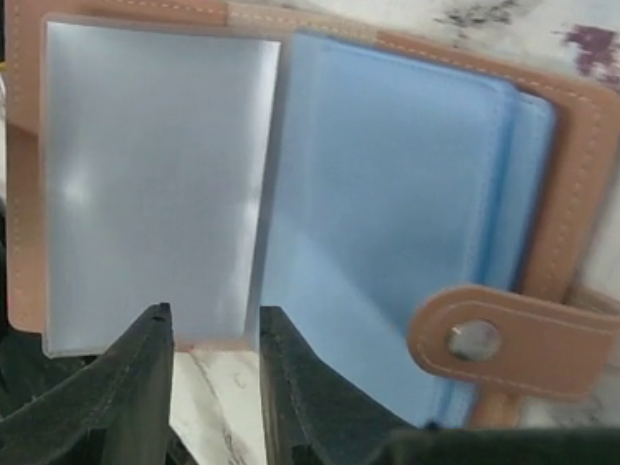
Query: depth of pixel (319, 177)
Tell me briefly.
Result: Looks like 172 mm.
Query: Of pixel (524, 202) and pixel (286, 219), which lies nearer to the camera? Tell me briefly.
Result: Pixel (524, 202).
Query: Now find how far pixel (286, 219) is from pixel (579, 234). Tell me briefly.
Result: 78 mm
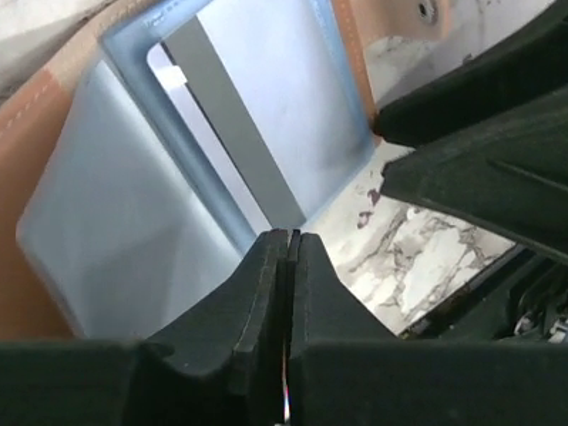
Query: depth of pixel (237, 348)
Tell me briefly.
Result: Looks like 75 mm.
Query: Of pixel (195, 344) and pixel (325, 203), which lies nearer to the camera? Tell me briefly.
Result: Pixel (195, 344).
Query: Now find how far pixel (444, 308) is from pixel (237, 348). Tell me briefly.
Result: 287 mm
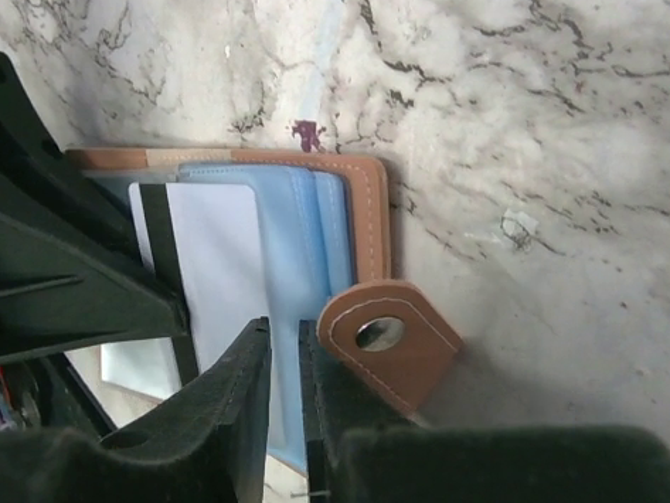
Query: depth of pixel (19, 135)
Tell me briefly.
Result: Looks like 187 mm.
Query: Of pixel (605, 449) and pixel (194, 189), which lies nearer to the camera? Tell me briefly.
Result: Pixel (605, 449).
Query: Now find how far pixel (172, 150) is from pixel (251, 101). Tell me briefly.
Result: 41 mm
